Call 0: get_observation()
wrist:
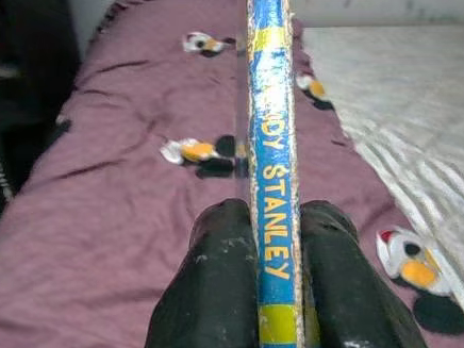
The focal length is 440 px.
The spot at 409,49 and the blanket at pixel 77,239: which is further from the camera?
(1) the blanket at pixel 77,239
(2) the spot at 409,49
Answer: (2) the spot at 409,49
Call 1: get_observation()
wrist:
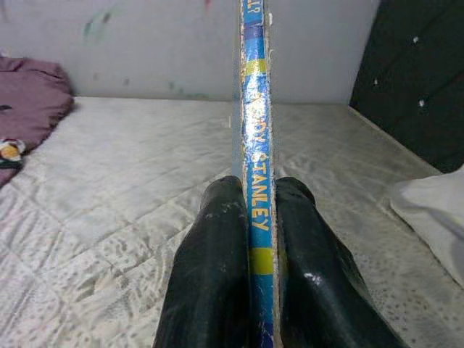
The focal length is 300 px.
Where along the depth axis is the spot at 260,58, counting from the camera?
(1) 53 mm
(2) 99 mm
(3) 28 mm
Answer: (2) 99 mm
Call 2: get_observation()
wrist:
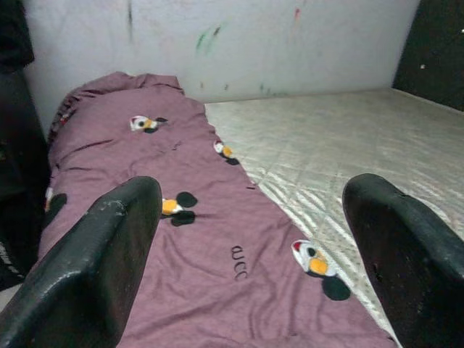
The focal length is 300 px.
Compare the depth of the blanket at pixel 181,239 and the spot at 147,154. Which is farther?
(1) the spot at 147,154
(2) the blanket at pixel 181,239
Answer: (1) the spot at 147,154
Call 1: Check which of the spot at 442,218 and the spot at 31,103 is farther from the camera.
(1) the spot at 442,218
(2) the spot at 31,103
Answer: (2) the spot at 31,103
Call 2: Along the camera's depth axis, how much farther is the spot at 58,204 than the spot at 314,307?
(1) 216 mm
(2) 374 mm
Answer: (1) 216 mm
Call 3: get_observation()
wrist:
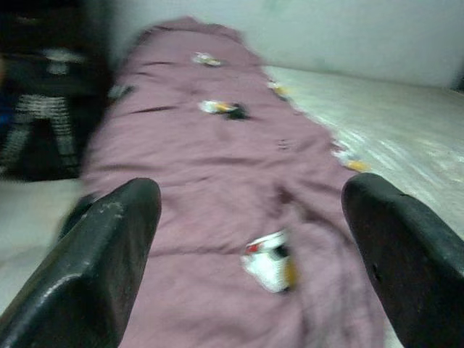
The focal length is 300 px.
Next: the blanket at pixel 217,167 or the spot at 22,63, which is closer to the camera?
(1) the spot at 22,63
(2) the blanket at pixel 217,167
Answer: (2) the blanket at pixel 217,167
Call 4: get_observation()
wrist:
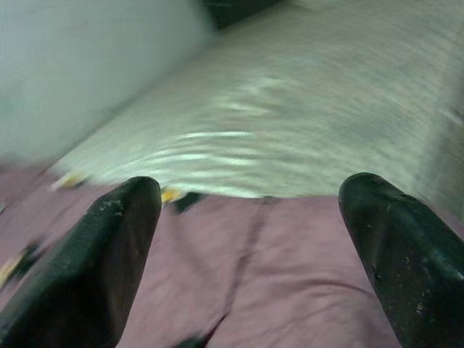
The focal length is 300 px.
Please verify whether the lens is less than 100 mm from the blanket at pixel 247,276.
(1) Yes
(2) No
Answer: (2) No
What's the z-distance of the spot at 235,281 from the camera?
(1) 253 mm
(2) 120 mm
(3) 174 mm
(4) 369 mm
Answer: (1) 253 mm
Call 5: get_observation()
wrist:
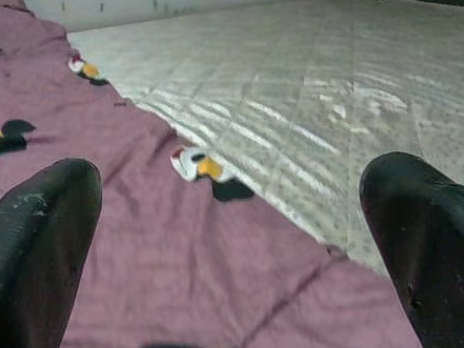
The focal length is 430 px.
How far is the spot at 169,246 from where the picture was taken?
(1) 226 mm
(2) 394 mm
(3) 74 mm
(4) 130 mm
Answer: (2) 394 mm
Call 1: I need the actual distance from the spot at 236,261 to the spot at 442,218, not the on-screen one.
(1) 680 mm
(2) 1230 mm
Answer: (1) 680 mm
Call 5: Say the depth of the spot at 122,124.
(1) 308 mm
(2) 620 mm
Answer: (2) 620 mm
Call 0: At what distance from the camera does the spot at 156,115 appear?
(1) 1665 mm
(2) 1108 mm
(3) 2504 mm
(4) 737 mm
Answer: (4) 737 mm
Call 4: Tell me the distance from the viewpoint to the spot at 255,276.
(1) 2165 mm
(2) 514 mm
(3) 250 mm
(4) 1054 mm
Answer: (3) 250 mm
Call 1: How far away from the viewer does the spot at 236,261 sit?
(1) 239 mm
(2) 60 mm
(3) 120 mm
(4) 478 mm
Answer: (2) 60 mm
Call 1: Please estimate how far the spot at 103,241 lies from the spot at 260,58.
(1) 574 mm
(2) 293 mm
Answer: (1) 574 mm
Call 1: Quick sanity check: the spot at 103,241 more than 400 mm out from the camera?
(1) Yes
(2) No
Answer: (1) Yes
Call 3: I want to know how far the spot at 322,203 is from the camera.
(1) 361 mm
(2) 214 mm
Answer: (1) 361 mm
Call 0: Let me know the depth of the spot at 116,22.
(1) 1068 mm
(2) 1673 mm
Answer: (1) 1068 mm
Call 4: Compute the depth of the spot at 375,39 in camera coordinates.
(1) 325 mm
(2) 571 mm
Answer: (2) 571 mm
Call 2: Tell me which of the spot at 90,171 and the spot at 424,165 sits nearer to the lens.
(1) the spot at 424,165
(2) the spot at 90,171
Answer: (2) the spot at 90,171
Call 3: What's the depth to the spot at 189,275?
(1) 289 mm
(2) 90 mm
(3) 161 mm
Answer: (1) 289 mm
